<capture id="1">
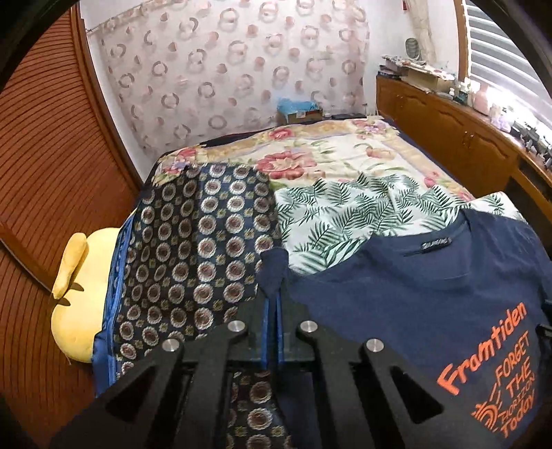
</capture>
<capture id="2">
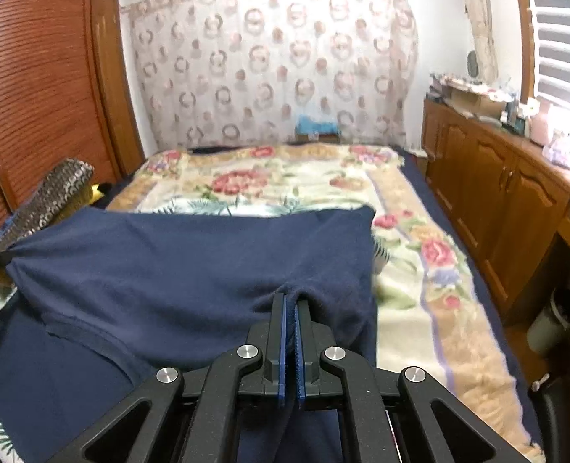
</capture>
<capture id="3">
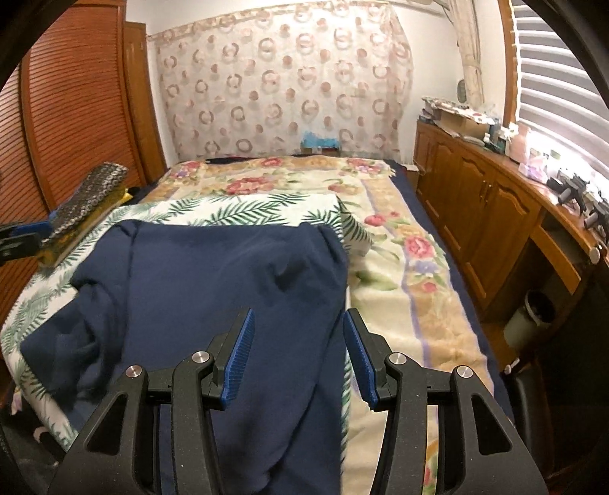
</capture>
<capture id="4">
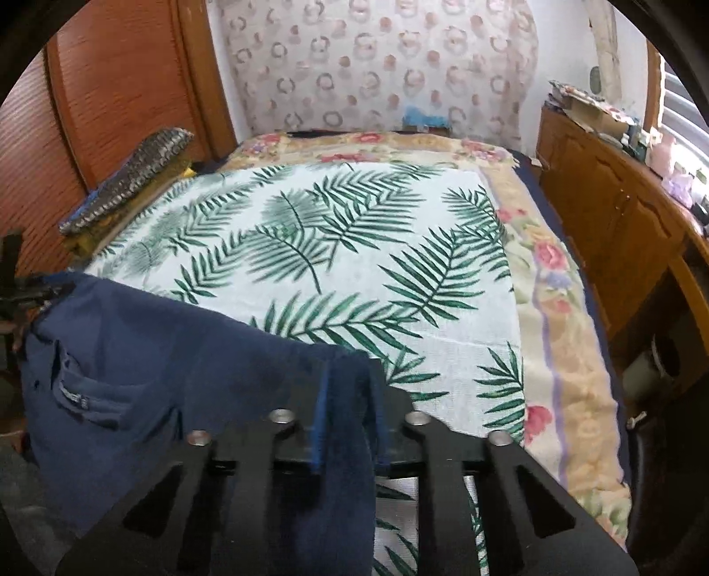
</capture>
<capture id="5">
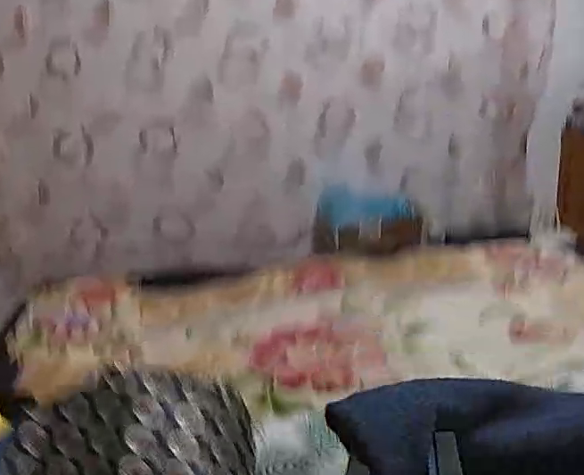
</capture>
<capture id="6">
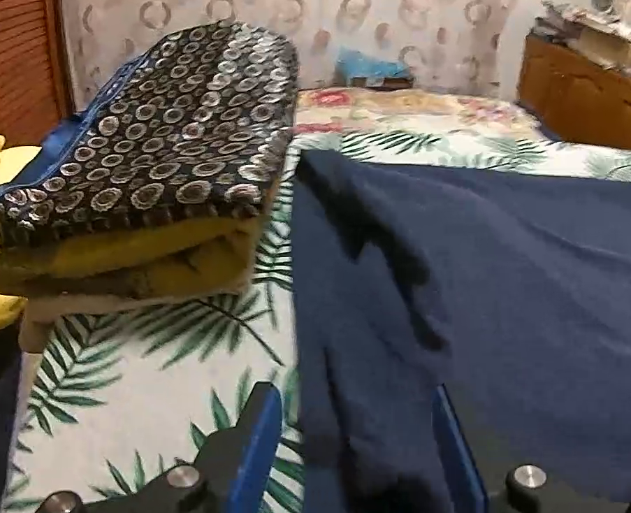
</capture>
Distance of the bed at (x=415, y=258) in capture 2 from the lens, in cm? 62.6
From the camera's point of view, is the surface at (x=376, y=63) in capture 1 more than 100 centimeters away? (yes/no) Yes
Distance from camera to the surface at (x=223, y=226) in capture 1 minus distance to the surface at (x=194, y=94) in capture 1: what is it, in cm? -122.7
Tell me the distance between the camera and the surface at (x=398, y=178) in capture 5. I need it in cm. 204.3
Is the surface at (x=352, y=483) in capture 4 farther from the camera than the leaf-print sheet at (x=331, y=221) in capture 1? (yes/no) No
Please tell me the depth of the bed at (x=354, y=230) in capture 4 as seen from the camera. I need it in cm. 24.7
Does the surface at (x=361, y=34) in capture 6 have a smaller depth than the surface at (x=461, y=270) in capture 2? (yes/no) No
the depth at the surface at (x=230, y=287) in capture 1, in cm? 15.3
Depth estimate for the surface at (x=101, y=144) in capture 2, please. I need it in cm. 108.0
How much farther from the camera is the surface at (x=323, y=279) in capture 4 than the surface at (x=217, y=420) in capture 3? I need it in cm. 9.1
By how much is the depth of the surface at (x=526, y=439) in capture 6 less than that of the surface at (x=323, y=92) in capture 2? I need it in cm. 159.9
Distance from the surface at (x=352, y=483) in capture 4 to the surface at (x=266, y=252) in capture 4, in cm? 20.5
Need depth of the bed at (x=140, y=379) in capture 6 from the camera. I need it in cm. 19.5
